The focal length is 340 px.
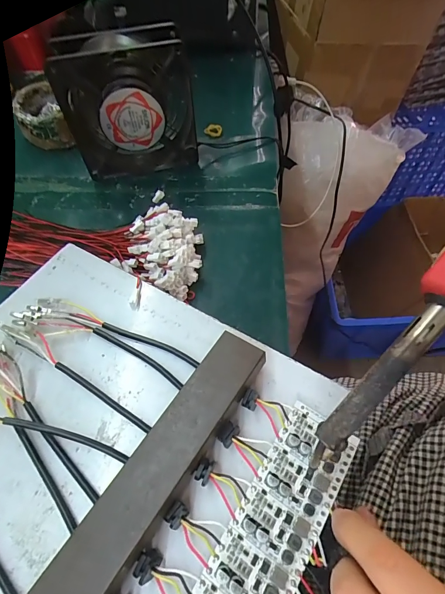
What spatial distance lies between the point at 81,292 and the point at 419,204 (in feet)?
3.274

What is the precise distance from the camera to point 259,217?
332mm

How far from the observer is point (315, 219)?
0.710 m

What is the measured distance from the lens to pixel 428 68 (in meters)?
0.880

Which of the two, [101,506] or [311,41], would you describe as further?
[311,41]

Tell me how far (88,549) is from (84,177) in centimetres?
34.2

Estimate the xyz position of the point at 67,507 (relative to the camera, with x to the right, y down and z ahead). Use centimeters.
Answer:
(-8.4, 11.4, 18.3)

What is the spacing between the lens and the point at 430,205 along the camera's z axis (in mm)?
960

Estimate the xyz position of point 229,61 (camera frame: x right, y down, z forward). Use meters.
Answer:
(0.011, -0.355, 0.507)

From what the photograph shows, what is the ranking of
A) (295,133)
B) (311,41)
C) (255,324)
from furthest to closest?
1. (311,41)
2. (295,133)
3. (255,324)

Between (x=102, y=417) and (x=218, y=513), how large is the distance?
8.7 cm

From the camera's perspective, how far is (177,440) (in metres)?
0.181

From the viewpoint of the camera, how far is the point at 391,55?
2.559 ft

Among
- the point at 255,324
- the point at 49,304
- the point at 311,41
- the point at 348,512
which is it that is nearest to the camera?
the point at 348,512

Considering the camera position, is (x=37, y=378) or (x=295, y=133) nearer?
(x=37, y=378)

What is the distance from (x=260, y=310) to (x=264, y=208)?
0.376 feet

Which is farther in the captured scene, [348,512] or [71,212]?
[71,212]

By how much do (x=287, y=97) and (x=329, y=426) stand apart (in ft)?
2.165

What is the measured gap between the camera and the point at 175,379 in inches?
8.55

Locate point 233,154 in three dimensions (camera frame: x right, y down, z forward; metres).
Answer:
(0.012, -0.161, 0.383)

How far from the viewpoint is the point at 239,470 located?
19.0cm

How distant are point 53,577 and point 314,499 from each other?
0.423 feet

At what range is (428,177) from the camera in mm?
1059
